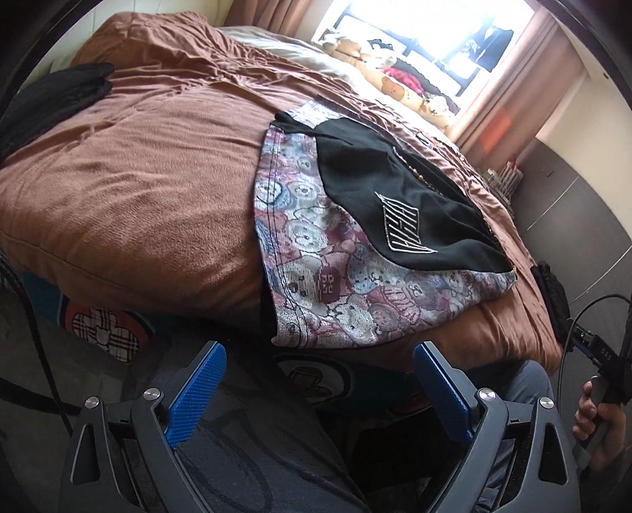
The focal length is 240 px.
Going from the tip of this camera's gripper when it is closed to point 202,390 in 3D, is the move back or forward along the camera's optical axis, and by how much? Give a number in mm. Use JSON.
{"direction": "back", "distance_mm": 47}

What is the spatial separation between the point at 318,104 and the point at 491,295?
1.852ft

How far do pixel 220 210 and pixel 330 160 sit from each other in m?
0.178

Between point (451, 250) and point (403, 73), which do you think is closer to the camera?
point (451, 250)

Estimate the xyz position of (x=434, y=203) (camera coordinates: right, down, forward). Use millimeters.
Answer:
(180, -106, 327)

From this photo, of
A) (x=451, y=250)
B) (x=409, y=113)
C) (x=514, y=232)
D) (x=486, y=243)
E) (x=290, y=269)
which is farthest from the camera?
(x=409, y=113)

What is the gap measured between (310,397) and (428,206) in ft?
1.134

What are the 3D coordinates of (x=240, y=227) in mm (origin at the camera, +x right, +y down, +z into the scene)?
(-55, -33, 168)

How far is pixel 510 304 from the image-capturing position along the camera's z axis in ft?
1.056

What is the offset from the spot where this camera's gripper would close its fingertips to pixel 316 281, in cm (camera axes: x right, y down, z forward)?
(0.0, -2.9, 3.6)

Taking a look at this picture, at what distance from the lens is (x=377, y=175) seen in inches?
12.16

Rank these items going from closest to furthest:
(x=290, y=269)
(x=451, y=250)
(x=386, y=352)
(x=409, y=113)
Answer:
(x=290, y=269) → (x=386, y=352) → (x=451, y=250) → (x=409, y=113)

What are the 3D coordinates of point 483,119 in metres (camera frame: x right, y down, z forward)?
(1.278, -1.173, 1.236)

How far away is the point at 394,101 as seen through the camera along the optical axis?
1.181 m

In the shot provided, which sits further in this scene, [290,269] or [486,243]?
[486,243]

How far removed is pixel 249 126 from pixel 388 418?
24.68 inches

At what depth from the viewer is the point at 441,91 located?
4.467 ft

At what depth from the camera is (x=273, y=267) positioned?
0.158 m

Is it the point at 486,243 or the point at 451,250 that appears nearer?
the point at 451,250

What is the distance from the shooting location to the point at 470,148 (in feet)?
4.786

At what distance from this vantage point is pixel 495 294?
0.275 metres

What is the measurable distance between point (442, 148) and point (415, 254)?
858 millimetres

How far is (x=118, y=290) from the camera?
122 millimetres

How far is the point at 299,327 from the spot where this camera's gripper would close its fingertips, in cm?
1.6

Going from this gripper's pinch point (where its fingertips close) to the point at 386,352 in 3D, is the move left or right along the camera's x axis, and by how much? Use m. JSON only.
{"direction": "right", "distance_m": 0.062}

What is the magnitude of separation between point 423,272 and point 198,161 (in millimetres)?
243

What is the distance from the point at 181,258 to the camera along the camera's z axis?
0.134m
